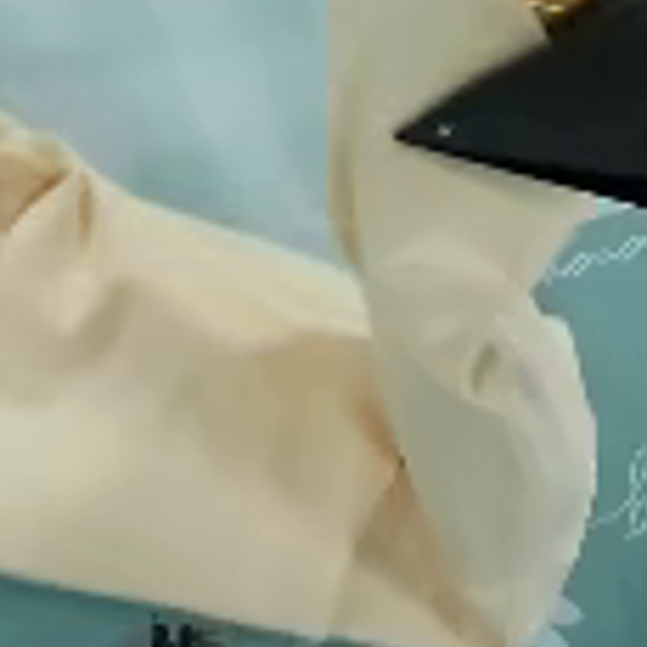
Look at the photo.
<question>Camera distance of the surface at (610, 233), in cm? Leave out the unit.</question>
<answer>65.9</answer>
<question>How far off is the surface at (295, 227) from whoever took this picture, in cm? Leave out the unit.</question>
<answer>57.0</answer>
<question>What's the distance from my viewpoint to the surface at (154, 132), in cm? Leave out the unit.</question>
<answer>54.9</answer>
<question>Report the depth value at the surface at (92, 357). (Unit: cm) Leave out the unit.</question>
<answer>50.8</answer>
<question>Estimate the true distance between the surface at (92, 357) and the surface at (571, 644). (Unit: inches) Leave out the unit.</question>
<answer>9.6</answer>
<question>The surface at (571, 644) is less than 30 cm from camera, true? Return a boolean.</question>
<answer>false</answer>
